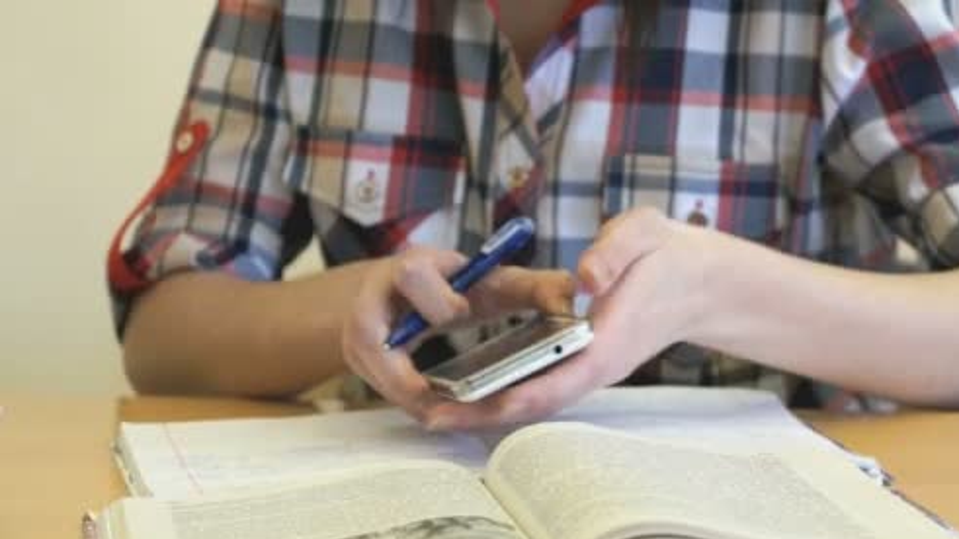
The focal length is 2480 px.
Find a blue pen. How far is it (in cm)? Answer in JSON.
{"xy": [469, 274], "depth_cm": 125.7}
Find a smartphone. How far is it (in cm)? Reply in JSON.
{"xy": [508, 358], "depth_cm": 121.4}
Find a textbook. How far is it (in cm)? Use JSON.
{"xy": [522, 536], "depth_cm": 105.2}
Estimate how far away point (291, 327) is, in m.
1.42
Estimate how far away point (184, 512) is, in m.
1.09
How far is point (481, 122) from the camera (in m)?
1.50
